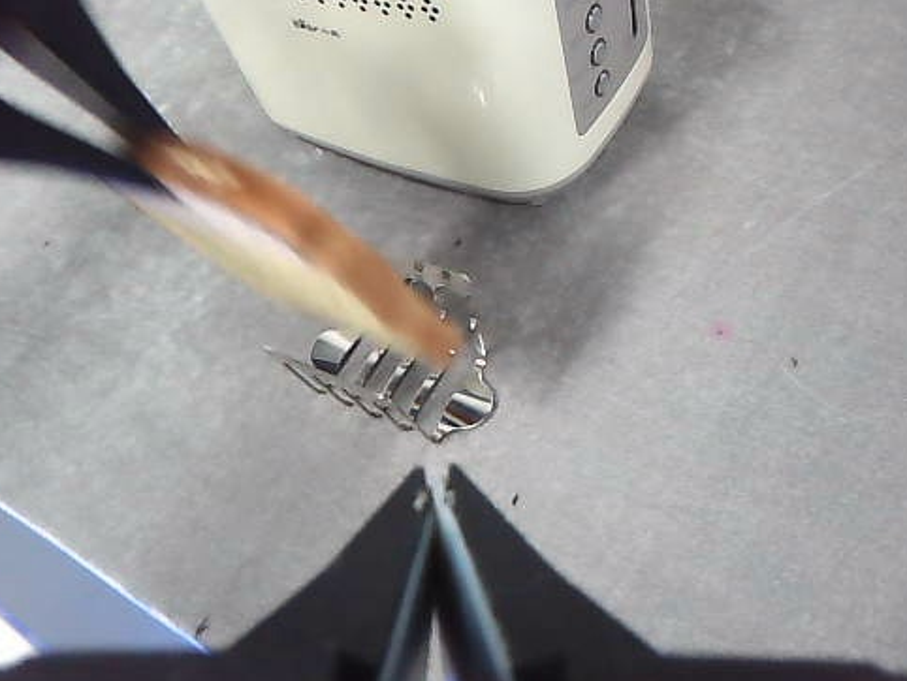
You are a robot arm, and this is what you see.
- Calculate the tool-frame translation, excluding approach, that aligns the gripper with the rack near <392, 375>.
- The gripper should go 1.0 in left and 4.7 in down.
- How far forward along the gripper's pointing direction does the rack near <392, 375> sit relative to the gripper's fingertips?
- Approximately 12.3 in.
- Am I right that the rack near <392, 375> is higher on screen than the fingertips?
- Yes.
